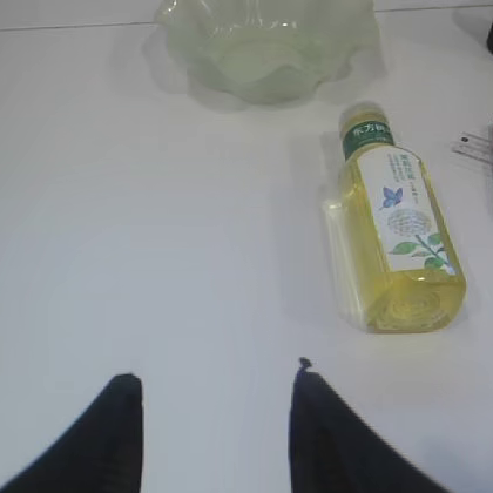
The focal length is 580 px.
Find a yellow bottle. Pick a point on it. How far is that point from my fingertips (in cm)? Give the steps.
Where the fingertips would meet: pixel (217, 414), depth ~ 12.0 cm
Yellow bottle: pixel (396, 224), depth ~ 38.9 cm
Ahead = object depth - fingertip depth = 38.9 - 12.0 = 26.9 cm
Right of the fingertips ~ 12.5 cm
Down from the fingertips ~ -5.7 cm
Distance = sqrt(ahead**2 + right**2 + down**2) = sqrt(26.9**2 + 12.5**2 + (-5.7)**2) = 30.2 cm
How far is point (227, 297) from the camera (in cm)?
43.1
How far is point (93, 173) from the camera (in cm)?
52.2
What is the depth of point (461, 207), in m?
0.479
